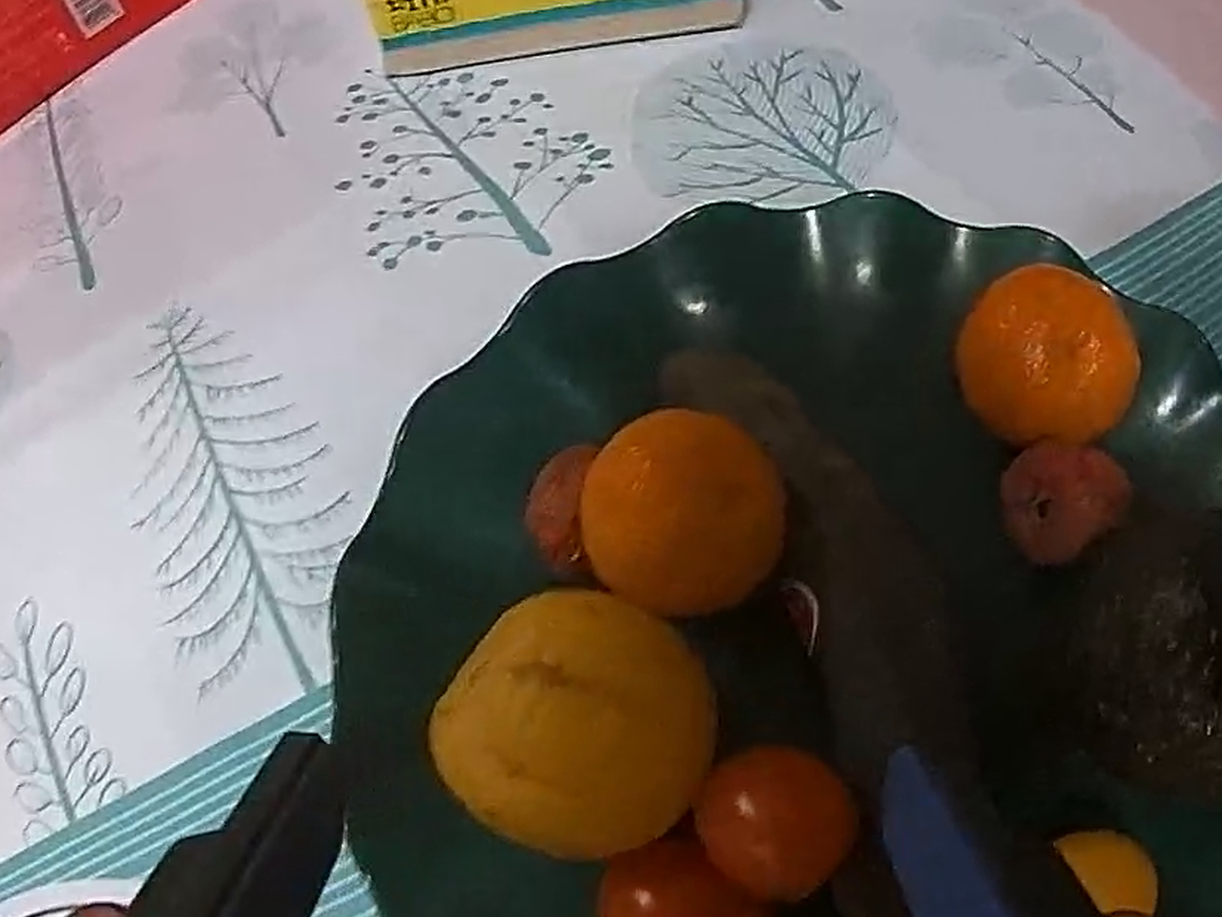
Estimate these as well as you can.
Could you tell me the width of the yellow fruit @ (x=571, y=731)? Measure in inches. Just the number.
1.9

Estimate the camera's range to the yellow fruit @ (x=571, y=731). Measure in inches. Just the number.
5.8

